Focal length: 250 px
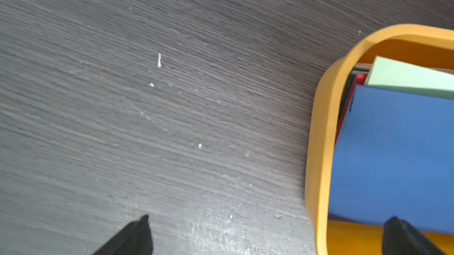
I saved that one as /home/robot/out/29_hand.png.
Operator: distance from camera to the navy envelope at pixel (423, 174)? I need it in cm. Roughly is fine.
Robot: 16
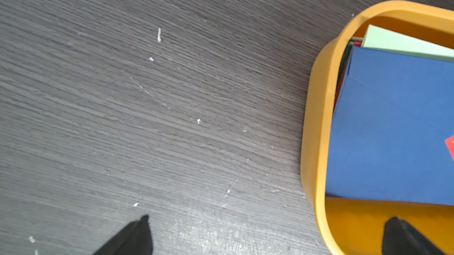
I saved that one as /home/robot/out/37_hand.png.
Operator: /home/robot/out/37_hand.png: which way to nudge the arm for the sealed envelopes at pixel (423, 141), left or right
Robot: right
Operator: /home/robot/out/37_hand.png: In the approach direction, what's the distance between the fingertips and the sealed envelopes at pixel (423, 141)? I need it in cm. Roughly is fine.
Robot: 8
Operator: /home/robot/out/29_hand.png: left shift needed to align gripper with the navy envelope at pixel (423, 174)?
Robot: Nope
